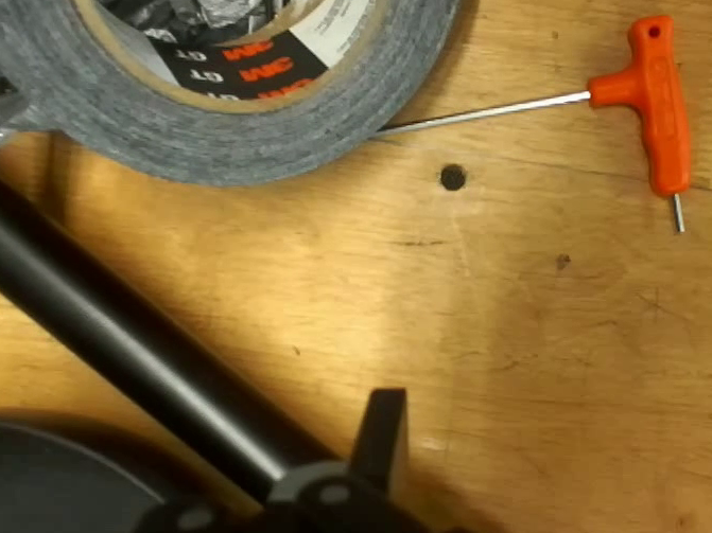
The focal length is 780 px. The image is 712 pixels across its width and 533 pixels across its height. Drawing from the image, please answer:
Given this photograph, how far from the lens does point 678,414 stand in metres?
0.27

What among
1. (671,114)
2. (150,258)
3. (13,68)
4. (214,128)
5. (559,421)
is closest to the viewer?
(13,68)

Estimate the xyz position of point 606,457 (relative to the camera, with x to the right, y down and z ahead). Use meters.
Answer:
(0.091, 0.069, 0.270)

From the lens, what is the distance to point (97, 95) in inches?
8.13

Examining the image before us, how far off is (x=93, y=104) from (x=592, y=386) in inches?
7.12

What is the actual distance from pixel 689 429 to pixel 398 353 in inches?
4.29

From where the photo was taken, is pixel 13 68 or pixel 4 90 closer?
pixel 13 68

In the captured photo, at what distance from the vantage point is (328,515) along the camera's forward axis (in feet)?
0.36

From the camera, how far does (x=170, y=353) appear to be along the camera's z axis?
24.9 cm

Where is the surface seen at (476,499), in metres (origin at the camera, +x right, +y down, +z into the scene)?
(0.044, 0.086, 0.278)

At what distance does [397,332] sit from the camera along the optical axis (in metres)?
0.28

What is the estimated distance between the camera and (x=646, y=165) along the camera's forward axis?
26.4cm

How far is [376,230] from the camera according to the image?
0.28 meters

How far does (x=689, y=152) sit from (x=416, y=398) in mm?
129

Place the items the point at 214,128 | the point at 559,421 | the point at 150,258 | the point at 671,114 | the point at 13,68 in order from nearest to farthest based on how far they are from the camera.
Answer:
the point at 13,68, the point at 214,128, the point at 671,114, the point at 559,421, the point at 150,258

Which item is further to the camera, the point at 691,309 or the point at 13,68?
the point at 691,309

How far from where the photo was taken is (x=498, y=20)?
270 mm

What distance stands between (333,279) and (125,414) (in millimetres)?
92

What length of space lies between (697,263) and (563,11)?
99mm

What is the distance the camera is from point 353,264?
0.28 metres

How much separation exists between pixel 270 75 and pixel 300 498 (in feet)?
0.49

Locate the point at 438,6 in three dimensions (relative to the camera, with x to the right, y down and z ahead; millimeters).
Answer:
(24, -75, 228)

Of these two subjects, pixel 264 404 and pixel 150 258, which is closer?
pixel 264 404
